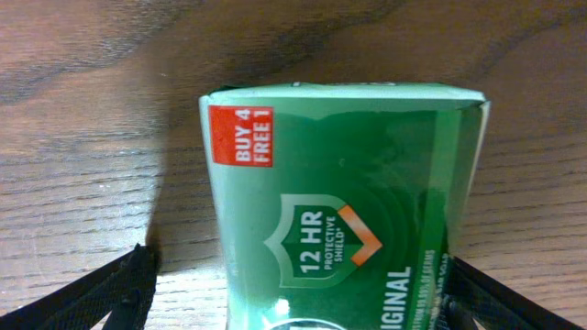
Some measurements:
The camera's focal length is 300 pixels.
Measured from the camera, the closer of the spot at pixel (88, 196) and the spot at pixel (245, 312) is the spot at pixel (245, 312).
